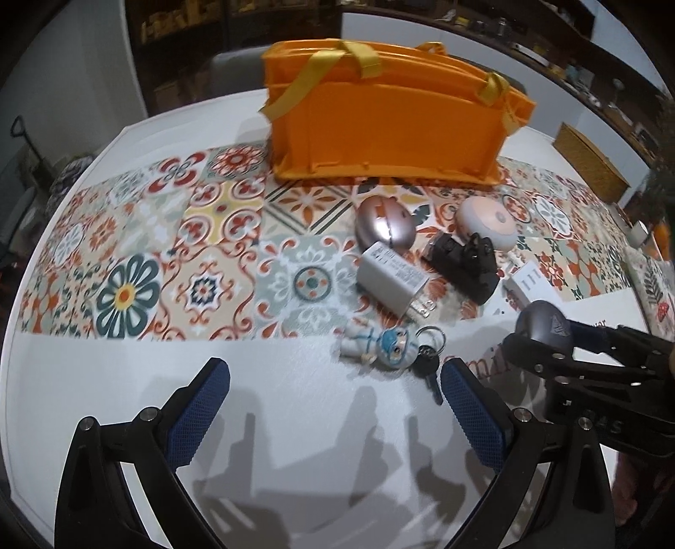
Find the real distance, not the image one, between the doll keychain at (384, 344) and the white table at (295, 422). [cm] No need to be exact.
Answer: 8 centimeters
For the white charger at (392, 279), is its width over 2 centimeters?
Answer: yes
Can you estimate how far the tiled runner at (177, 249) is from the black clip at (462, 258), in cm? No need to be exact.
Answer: 26 centimeters
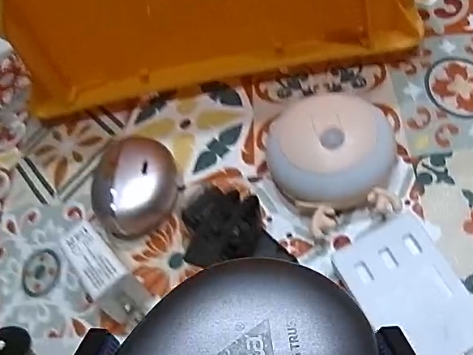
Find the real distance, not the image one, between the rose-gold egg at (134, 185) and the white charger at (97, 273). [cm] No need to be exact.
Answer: 6 centimeters
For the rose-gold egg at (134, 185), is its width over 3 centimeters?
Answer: yes
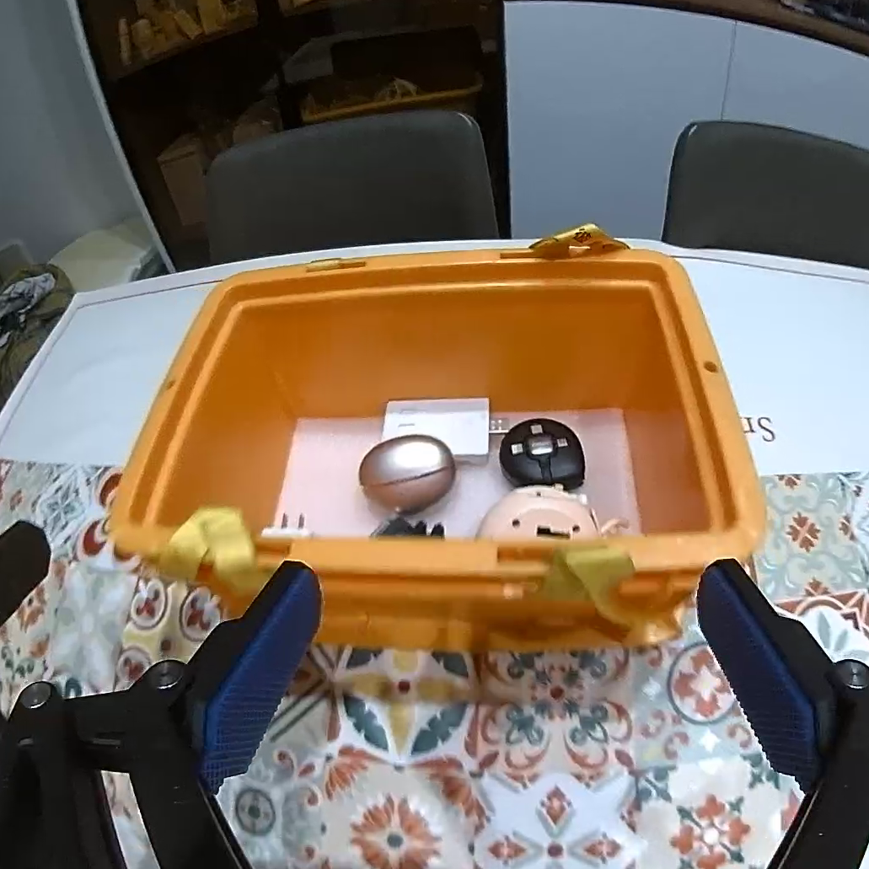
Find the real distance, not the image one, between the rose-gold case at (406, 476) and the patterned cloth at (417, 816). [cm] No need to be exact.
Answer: 21 centimeters
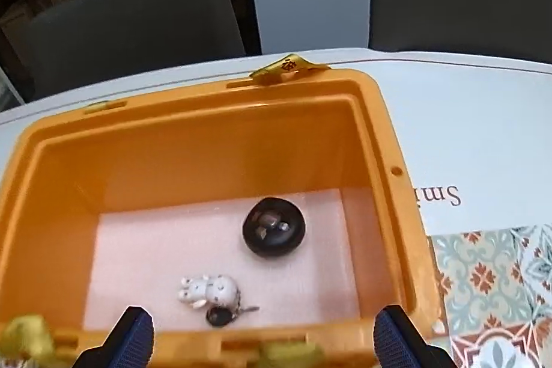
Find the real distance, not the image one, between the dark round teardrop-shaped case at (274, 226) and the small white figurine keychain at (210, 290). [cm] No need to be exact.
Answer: 8 centimeters
